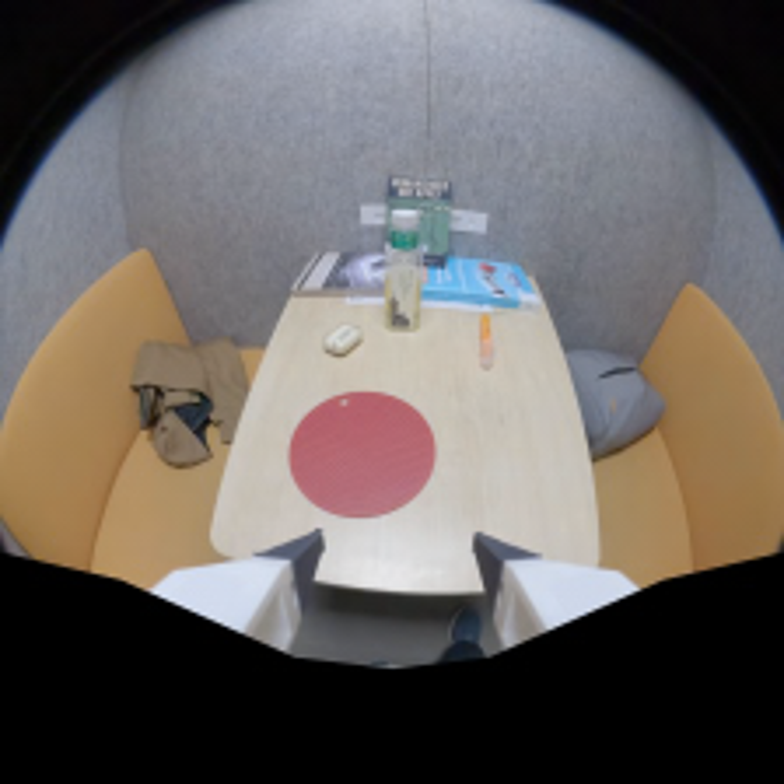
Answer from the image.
Between the orange pen near (488, 341) and the tan bag near (176, 407), how far is it, in cm? 75.7 centimetres
How about the round red mat, does it exceed 40 centimetres across? (yes/no) no
I'd like to know the distance between the grey cushion near (614, 397) and the blue booklet near (481, 281). In cm, please. 41.5 centimetres
Depth-wise, which is further back, the magazine or the tabletop? the magazine
